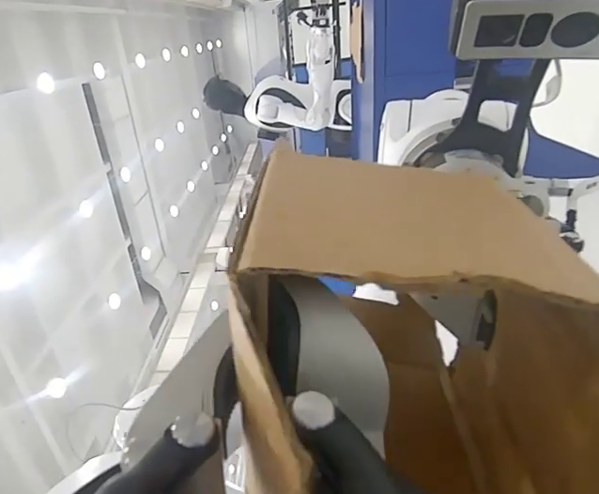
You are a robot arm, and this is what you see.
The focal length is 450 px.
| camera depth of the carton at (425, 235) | 113 mm. |
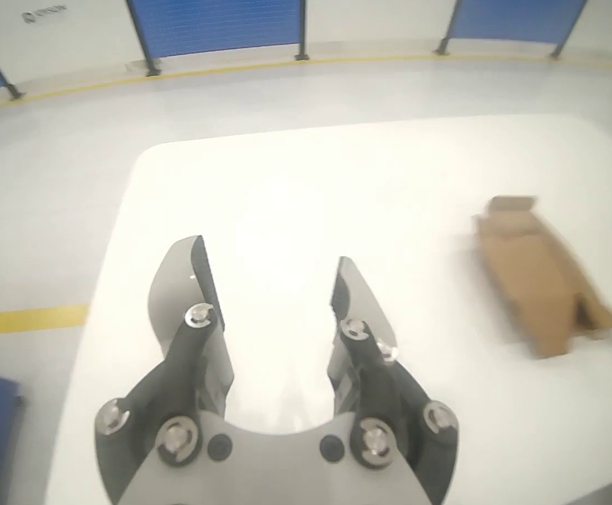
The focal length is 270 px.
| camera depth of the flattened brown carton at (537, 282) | 318 mm. |
